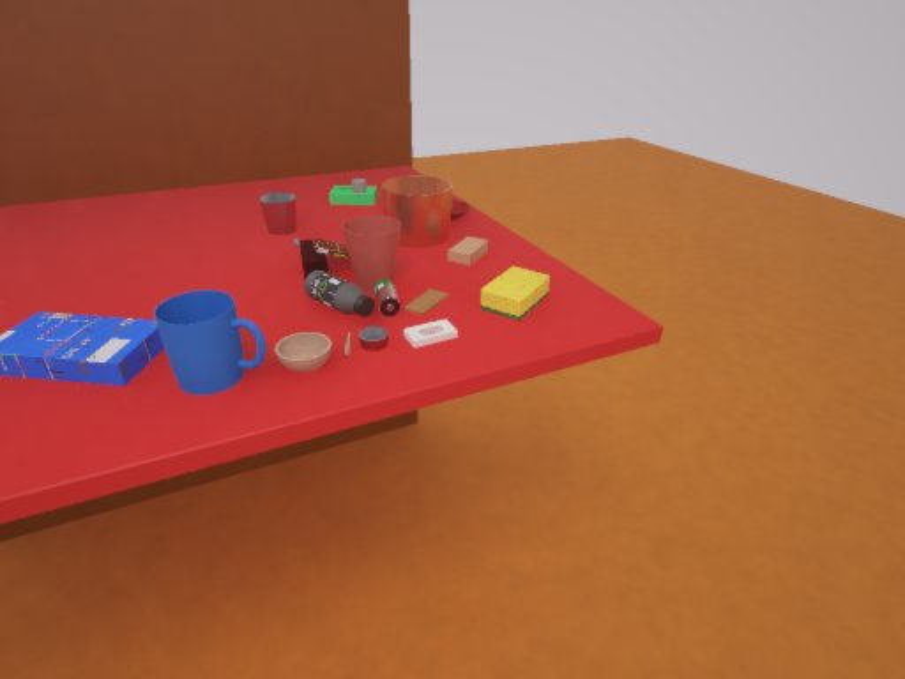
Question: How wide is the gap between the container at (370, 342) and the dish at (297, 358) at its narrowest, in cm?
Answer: 4.2 cm

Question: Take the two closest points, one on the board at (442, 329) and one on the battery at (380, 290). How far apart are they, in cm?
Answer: 5.3 cm

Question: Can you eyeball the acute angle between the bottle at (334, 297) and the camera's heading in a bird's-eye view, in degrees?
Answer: 51°

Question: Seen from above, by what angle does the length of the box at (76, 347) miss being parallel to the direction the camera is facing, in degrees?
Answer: 84°

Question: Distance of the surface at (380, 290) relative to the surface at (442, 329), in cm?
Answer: 11.8 cm

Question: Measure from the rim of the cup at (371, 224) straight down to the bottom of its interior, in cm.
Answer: 9.5 cm

